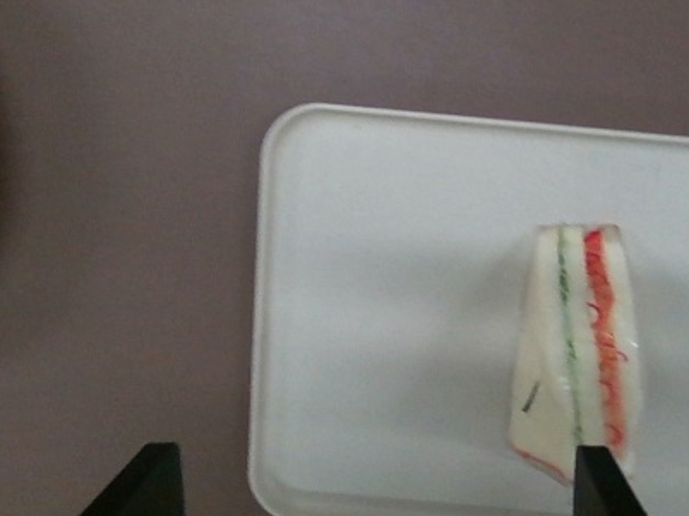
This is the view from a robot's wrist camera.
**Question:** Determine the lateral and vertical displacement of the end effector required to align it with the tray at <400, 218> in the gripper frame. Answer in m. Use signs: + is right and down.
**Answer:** [-0.006, -0.026]

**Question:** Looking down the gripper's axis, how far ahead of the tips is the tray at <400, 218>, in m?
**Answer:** 0.241

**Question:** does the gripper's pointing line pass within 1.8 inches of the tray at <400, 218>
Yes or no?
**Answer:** yes

